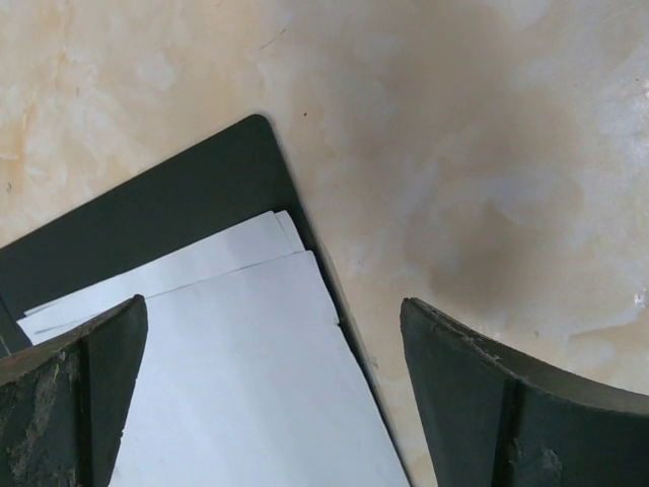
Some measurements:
(1) How far from the camera would you say the files @ (249, 355) is in centimetres? Answer in a sentence.
Solution: It's 20.2 centimeters away.
(2) How far from the camera would you say point (107, 46) is in centimetres? Answer in a sentence.
Solution: It's 18.2 centimeters away.
(3) How far from the camera would you say point (298, 367) is in centimetres? Answer in a sentence.
Solution: It's 19.4 centimeters away.
(4) How far from the camera would you say point (514, 315) is in centimetres? Answer in a sentence.
Solution: It's 15.3 centimeters away.
(5) How far from the camera would you say point (249, 320) is in centimetres? Answer in a sentence.
Solution: It's 19.6 centimeters away.
